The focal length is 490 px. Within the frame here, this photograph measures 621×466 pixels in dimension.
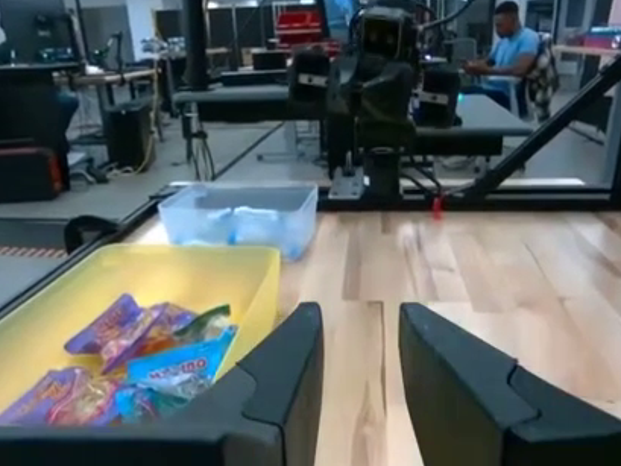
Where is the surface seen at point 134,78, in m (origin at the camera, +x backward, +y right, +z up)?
(-4.700, -1.675, 1.475)

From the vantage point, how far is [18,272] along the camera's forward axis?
2.671 meters

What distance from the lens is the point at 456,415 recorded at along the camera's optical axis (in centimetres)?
7.3

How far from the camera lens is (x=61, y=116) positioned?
4.054 metres

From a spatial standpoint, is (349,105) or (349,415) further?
(349,105)

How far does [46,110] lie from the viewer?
3.975 meters

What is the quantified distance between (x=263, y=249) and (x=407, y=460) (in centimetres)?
23.1

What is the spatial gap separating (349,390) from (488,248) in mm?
322

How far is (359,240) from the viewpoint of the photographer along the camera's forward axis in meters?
0.650

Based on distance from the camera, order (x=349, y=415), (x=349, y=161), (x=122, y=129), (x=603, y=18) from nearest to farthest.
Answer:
(x=349, y=415) < (x=349, y=161) < (x=603, y=18) < (x=122, y=129)

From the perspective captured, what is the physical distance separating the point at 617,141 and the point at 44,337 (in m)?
0.754

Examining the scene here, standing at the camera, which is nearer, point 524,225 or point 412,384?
point 412,384

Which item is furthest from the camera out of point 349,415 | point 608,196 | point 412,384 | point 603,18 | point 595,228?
point 603,18

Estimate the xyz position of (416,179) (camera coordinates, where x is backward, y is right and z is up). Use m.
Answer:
(-0.786, 0.170, 0.085)

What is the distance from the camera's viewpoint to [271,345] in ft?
0.270

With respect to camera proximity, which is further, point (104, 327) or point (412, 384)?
point (104, 327)

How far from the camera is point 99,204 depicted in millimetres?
3774

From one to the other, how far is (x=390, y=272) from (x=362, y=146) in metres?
0.240

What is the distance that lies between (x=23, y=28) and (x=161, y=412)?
458.9 centimetres

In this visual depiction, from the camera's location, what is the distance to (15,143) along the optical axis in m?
3.988

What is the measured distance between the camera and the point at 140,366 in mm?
377

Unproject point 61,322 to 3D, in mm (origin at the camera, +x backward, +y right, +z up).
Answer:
(-425, -215, -77)

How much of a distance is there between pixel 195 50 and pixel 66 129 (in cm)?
350.2
